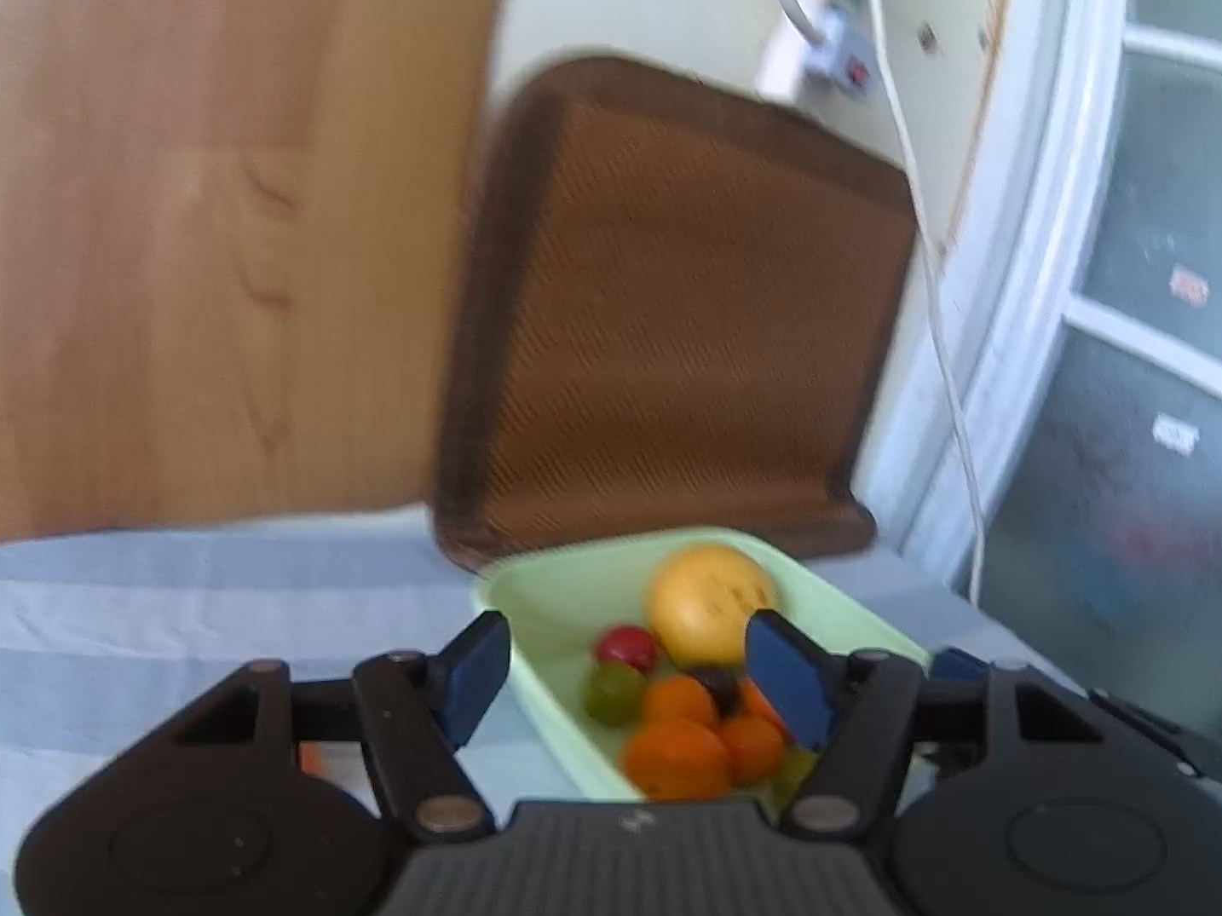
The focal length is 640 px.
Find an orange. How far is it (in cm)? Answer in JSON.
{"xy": [671, 699], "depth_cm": 24.1}
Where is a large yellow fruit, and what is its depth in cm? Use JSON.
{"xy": [708, 588], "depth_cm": 28.6}
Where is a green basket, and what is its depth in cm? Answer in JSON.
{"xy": [562, 596], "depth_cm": 29.0}
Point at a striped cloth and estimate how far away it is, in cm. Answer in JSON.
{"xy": [131, 653], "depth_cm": 21.3}
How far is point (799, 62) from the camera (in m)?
0.324
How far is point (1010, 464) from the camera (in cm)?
51.1
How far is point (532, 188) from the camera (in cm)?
31.3
